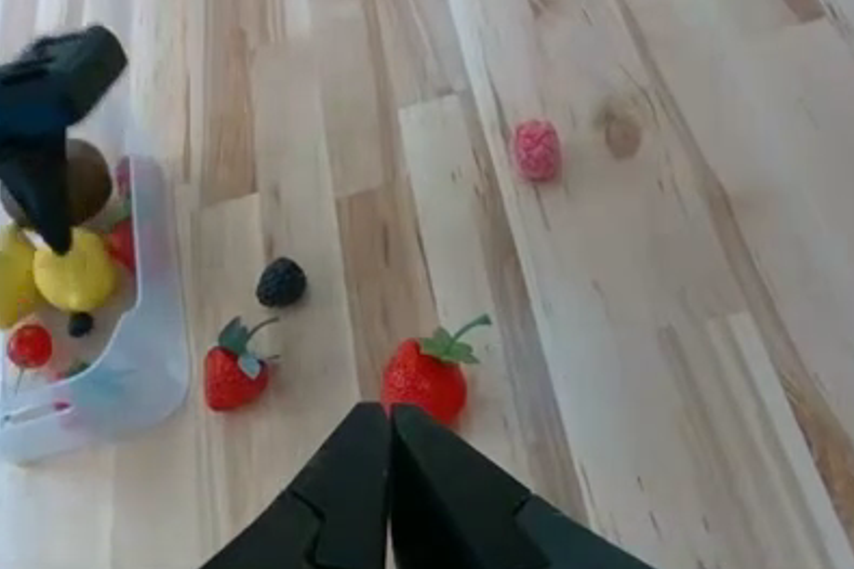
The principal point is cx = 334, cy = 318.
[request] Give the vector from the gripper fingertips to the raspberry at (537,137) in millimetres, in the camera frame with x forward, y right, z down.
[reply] (239, 91, -110)
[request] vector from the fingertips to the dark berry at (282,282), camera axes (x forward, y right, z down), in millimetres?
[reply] (243, -36, -37)
